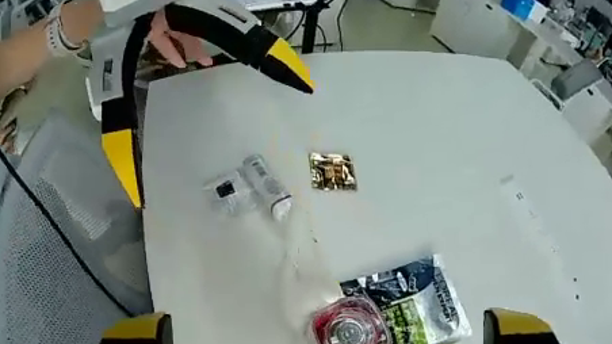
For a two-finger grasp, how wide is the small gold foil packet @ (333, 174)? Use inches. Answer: Around 2.4 inches across.
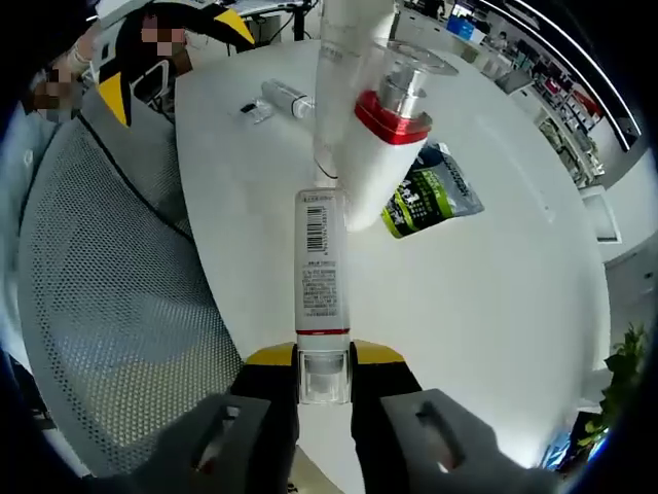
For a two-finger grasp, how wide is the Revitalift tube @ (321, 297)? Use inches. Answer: Around 1.0 inches across.
